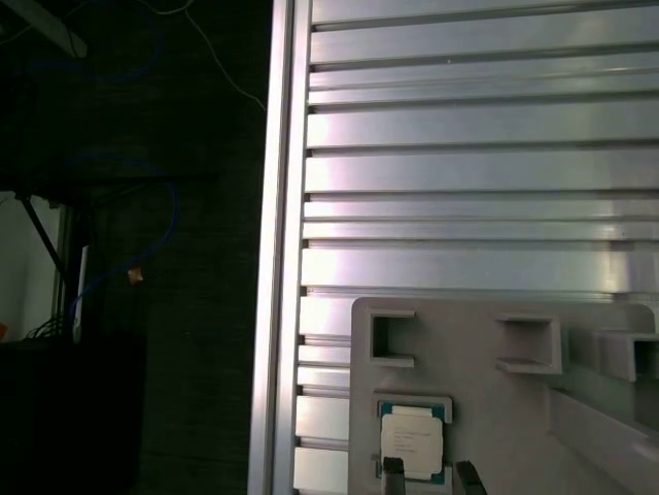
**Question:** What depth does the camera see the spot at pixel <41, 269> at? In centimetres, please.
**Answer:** 114.7

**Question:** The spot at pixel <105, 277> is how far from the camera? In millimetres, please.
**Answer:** 1245

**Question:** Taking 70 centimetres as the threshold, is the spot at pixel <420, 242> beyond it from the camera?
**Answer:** no

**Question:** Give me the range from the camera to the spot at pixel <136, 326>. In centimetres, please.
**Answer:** 122.6

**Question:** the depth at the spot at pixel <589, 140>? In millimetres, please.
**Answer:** 325

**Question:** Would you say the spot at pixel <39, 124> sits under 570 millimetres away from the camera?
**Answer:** no

